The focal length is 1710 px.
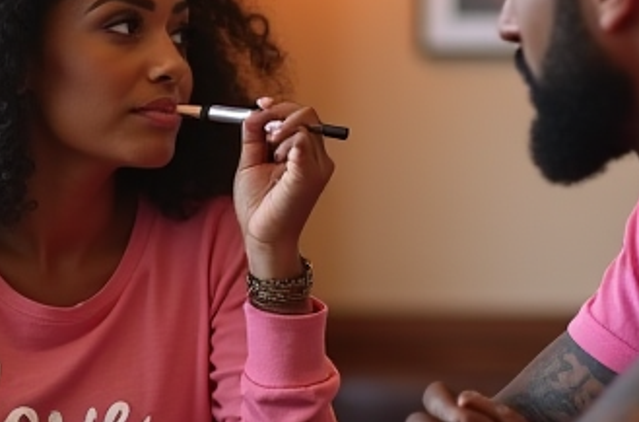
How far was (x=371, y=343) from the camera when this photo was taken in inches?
178

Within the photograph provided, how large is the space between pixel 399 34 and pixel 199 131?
8.07ft

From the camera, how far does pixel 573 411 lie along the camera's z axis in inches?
62.9

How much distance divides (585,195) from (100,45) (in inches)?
107

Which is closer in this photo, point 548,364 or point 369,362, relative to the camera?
point 548,364

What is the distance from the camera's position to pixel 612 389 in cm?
112

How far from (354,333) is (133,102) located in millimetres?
2649

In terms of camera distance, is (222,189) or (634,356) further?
(222,189)

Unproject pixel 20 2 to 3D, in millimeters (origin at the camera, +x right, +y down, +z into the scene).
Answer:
(-341, -237, 1946)

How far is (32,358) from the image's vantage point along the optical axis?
1852 millimetres

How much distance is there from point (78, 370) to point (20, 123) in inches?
12.1

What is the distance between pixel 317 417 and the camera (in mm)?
1776

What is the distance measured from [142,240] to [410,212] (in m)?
2.59

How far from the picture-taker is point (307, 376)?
178 cm

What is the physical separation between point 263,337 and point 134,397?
0.19 meters

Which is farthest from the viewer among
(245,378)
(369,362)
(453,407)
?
(369,362)

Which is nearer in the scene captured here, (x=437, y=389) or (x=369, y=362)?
(x=437, y=389)

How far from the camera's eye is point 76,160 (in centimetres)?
200

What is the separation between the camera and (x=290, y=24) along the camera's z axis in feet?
14.9

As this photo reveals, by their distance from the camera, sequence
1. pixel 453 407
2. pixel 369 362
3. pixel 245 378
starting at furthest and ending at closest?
pixel 369 362 > pixel 245 378 > pixel 453 407

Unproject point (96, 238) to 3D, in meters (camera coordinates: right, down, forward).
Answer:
(-0.26, 0.03, 2.00)

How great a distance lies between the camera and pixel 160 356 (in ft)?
6.19

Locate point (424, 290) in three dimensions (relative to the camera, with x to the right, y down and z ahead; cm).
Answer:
(28, 21, 454)
